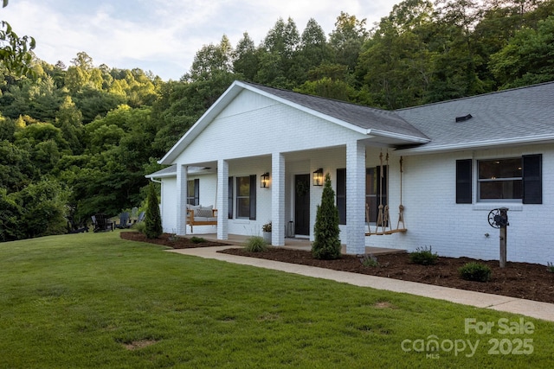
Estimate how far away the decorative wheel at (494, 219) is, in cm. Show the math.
Endpoints: (494, 208), (494, 228)
True span ≈ 41.5 cm
Apparent span = 228 − 208 = 20 px
Focal length ≈ 430 px
Depth = focal length × true span / apparent span = 430 × 41.5 / 20 = 892.2 cm
